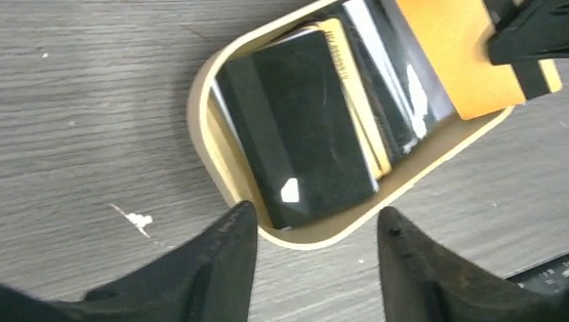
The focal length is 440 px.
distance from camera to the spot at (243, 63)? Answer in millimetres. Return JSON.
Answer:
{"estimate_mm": 197}
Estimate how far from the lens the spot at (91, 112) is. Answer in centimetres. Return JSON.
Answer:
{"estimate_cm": 20.3}
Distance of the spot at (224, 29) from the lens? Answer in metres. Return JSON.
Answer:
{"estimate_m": 0.222}
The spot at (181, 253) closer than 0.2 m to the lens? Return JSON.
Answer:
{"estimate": true}
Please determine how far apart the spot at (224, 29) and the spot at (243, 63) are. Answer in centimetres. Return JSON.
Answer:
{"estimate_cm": 3.5}
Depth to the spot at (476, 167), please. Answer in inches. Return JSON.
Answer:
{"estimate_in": 11.6}
